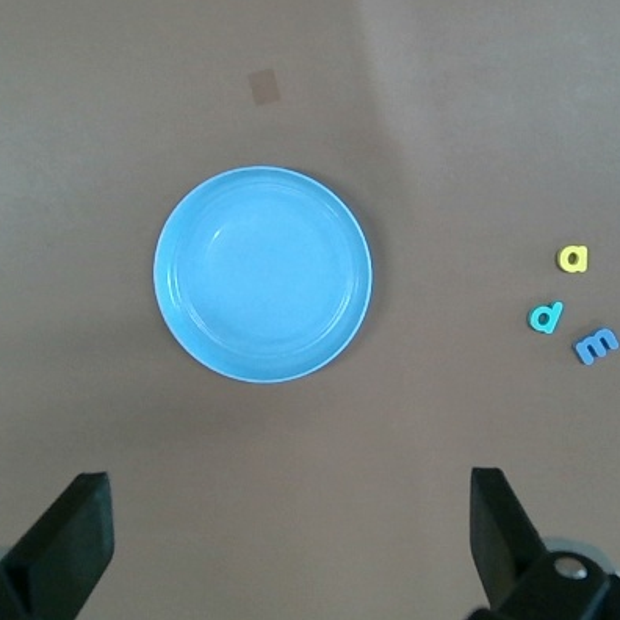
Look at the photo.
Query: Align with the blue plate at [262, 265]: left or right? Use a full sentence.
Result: Relative to my fingers, the blue plate at [262, 265] is on my left.
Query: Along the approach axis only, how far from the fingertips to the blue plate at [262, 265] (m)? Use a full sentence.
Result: Only counting the approach direction, the blue plate at [262, 265] is forward of the fingertip plane by 0.407m.
